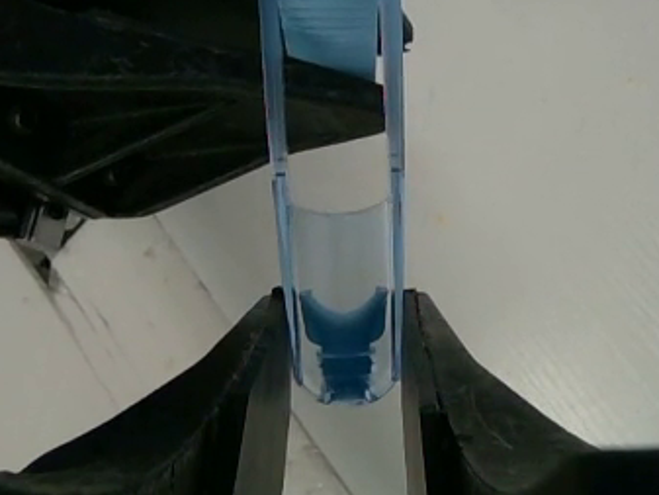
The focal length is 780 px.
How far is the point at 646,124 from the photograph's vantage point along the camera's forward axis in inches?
13.63

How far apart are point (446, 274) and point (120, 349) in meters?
0.23

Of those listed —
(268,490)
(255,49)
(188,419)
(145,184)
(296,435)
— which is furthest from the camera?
(296,435)

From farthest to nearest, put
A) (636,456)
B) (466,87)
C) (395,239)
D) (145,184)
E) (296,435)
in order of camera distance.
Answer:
(296,435)
(466,87)
(145,184)
(395,239)
(636,456)

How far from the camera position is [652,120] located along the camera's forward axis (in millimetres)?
345

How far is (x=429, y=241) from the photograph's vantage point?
15.82 inches

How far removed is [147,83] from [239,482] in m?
0.09

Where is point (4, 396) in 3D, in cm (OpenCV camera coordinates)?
(-22.9, 10.4, 56.4)

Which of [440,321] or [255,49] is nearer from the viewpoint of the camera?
[440,321]

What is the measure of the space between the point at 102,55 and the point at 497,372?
0.29m

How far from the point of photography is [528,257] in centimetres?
37.8

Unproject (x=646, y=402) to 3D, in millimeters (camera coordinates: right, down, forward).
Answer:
(149, 72, 357)

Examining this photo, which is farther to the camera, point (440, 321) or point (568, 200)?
point (568, 200)

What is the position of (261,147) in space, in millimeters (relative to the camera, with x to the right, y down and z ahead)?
(-16, -23, 182)

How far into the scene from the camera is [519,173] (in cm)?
37.6

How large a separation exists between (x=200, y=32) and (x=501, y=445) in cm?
12.3

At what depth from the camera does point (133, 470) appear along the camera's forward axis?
2.75 inches

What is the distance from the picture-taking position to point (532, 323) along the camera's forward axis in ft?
1.25

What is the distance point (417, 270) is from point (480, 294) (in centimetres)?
3.6

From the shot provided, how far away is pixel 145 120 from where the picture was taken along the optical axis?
17.1 centimetres

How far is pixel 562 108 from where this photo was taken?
0.36m

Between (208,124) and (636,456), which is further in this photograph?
(208,124)

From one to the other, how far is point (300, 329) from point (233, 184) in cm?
32.2
